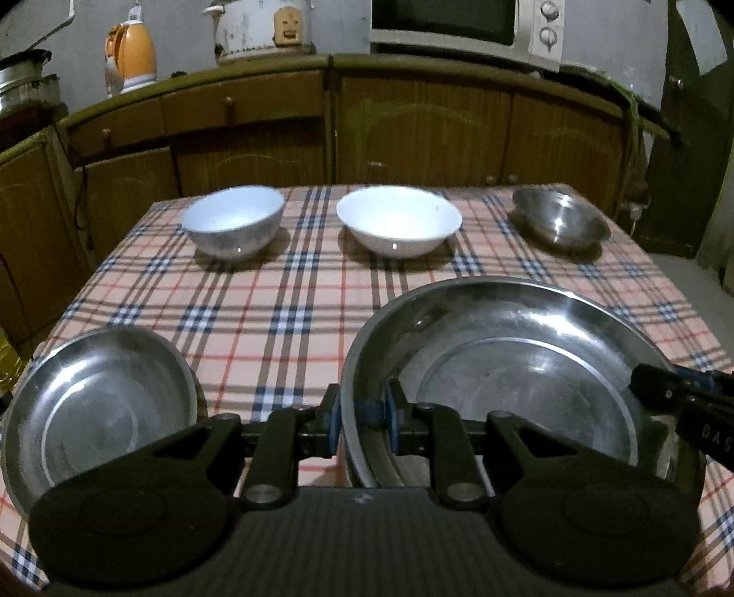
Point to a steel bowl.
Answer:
[557, 220]

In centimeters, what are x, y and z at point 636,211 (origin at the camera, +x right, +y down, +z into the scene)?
(73.5, -27.7, 68.5)

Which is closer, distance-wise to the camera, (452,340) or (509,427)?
(509,427)

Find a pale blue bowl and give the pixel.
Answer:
(232, 220)

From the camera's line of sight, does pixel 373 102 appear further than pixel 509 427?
Yes

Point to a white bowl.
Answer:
(397, 220)

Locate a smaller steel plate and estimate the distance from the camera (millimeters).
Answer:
(96,404), 235 millimeters

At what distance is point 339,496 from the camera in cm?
6.0

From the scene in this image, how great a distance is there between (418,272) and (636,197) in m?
1.007

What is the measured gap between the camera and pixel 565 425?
0.591 ft

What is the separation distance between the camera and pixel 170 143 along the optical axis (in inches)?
25.37

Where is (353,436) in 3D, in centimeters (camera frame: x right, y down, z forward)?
(-0.5, 4.8, 12.8)

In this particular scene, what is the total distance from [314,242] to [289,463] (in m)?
0.392

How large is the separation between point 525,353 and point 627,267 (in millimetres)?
385

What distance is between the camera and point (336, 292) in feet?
1.200

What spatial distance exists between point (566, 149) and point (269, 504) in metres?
0.882

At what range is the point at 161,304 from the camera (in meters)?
0.342

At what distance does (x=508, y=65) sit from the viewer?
2.011ft

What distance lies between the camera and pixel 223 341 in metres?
0.309

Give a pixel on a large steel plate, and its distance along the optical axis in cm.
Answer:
(518,367), 21.4 cm

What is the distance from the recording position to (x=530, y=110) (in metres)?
0.599

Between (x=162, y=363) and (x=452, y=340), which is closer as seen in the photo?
(x=452, y=340)
